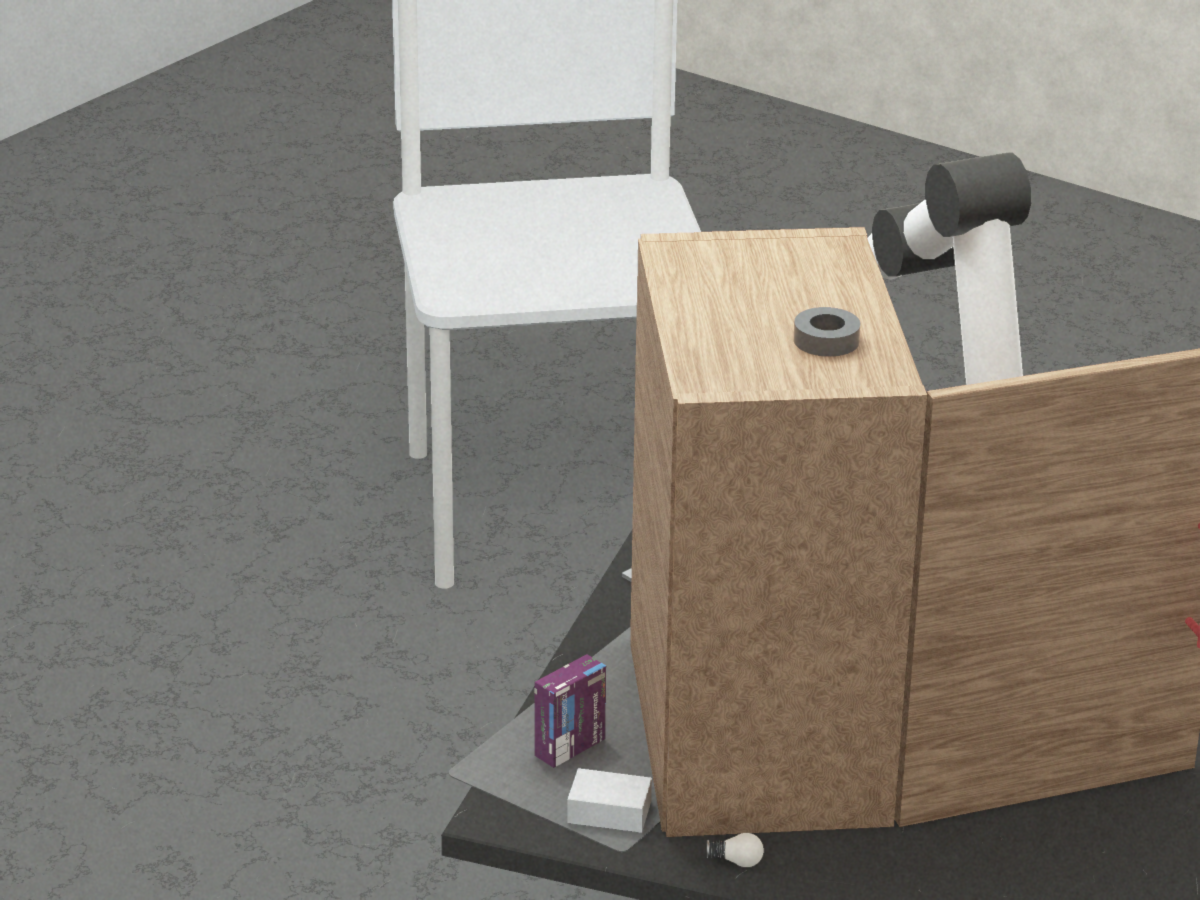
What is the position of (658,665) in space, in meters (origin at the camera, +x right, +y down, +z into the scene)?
(0.055, 0.204, 2.748)

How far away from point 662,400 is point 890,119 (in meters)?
3.188

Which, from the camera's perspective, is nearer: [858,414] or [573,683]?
[858,414]

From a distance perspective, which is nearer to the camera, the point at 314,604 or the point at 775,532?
the point at 775,532

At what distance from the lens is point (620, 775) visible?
2.797m

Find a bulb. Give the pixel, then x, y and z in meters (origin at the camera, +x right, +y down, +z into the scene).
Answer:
(738, 849), at (0.129, 0.372, 2.711)

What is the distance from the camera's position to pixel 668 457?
2591 millimetres

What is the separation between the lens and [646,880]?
2.712 meters

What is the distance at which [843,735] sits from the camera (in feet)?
8.926

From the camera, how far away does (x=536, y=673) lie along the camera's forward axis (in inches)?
161.43

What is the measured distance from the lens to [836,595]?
264.0cm

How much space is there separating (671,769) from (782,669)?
14.8 centimetres

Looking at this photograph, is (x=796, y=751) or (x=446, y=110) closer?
(x=796, y=751)

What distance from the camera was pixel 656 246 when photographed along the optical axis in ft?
9.149

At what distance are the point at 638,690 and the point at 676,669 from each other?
30.4cm

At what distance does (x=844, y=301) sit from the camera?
8.839 ft

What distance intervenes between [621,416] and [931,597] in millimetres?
2110

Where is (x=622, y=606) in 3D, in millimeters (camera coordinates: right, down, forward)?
(24, 167, 3107)
